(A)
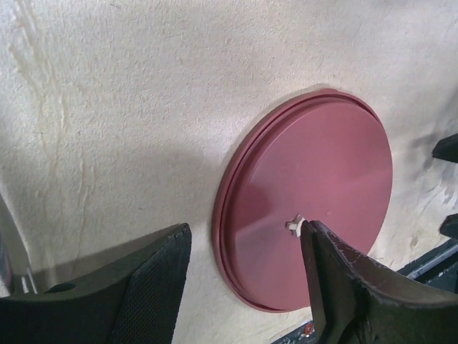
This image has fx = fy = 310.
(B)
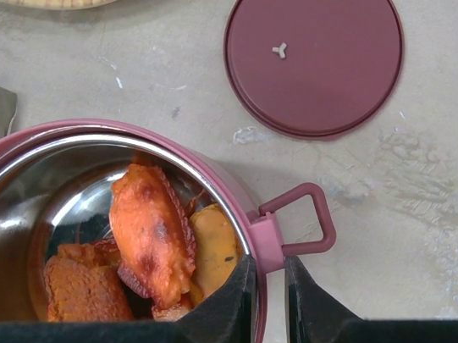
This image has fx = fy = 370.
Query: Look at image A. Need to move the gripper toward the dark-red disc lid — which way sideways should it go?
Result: right
